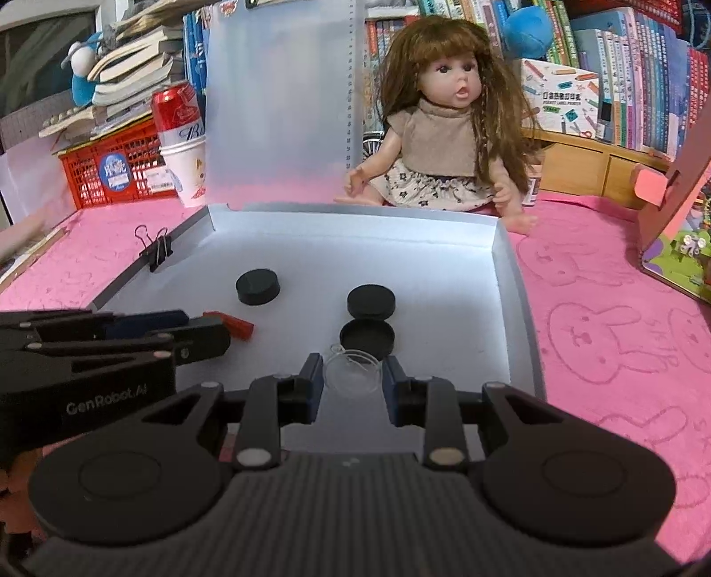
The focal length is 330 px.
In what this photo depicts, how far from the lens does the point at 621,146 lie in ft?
1.061

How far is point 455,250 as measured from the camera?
0.277 meters

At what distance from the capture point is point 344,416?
164 millimetres

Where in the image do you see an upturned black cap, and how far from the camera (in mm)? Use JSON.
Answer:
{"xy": [367, 338], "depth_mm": 200}

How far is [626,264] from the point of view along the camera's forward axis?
254 mm

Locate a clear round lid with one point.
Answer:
(353, 371)

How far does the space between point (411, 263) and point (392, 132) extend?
0.176 m

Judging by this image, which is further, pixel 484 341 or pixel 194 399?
pixel 484 341

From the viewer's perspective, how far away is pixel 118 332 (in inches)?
5.99

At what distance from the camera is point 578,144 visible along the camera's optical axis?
33.5 cm

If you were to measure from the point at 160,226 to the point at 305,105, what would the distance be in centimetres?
24.7

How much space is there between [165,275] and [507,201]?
0.334m

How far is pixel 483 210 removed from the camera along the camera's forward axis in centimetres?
35.1

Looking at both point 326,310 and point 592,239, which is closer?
point 326,310

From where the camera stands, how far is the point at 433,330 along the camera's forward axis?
20.8 cm

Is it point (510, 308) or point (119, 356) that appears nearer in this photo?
point (119, 356)

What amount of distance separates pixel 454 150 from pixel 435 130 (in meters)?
0.029

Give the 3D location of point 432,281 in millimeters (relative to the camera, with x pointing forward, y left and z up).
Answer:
(247, -61, 1)

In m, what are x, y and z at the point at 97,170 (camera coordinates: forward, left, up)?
(0.488, 0.508, 0.226)
